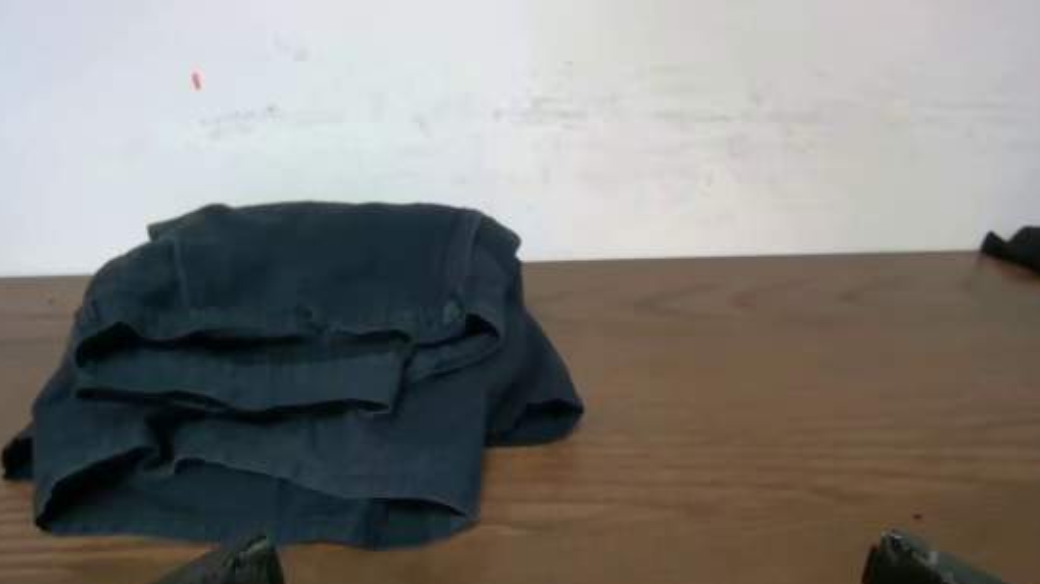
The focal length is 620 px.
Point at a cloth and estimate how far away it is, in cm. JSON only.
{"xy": [311, 353], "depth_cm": 36.6}
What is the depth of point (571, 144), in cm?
57.1
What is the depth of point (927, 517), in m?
0.343
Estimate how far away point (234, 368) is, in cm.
33.7
